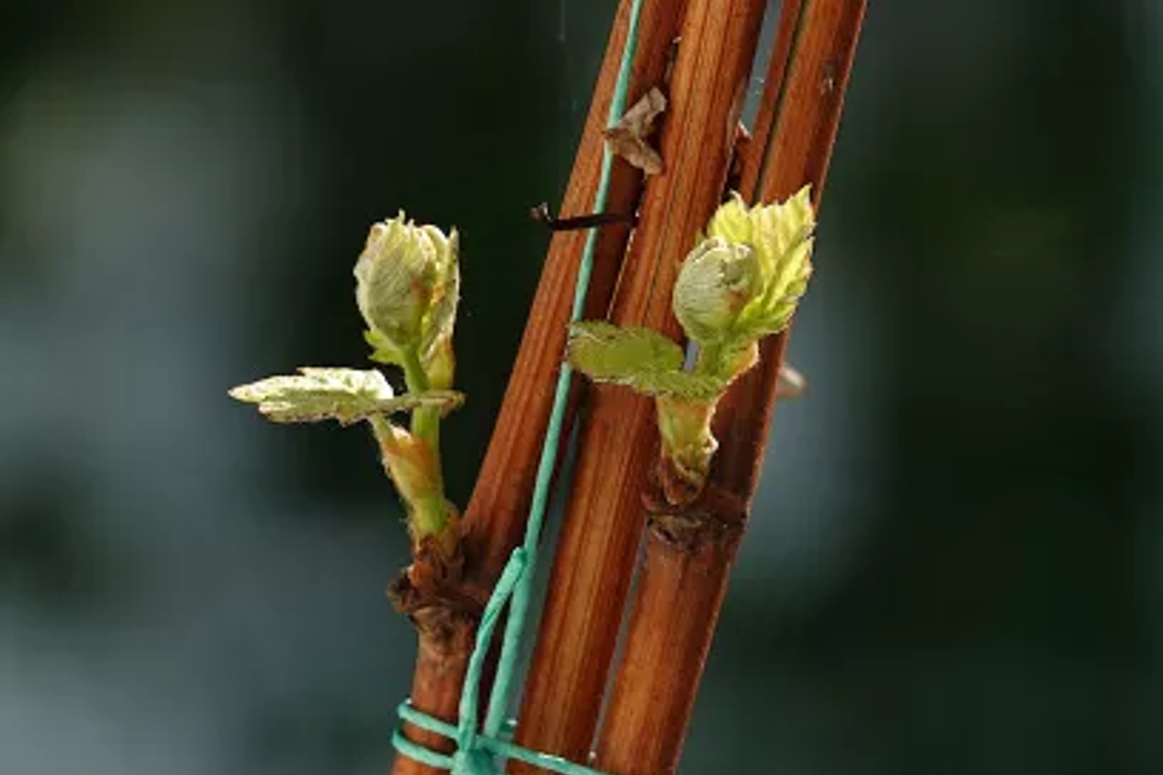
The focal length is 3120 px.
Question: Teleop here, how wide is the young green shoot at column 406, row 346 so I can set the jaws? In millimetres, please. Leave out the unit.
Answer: 22

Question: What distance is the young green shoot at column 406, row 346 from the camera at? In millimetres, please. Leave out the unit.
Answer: 320

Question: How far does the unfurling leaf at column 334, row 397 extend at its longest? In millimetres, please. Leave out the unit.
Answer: 23

